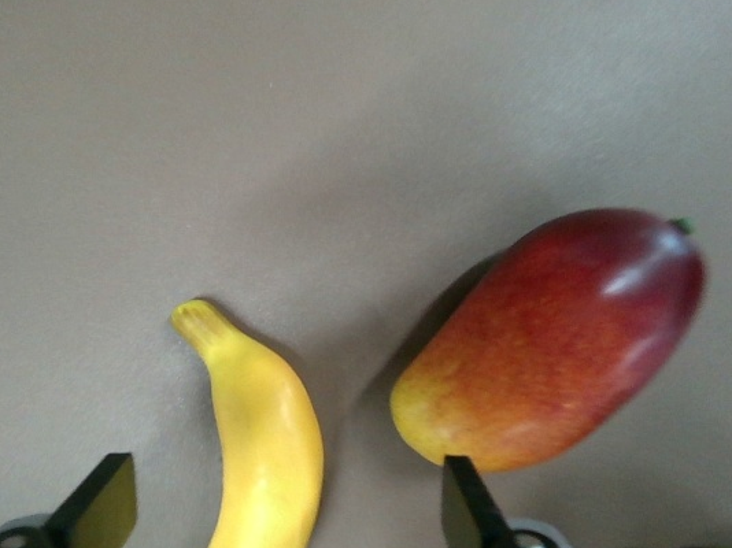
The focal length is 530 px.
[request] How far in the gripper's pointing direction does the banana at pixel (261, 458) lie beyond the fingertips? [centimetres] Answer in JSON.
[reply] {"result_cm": 3}
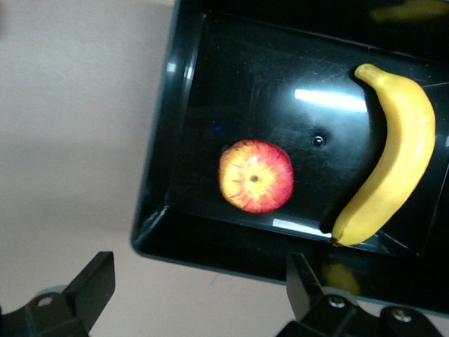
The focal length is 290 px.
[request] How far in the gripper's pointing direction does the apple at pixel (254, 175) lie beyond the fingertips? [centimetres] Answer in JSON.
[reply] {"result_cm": 10}
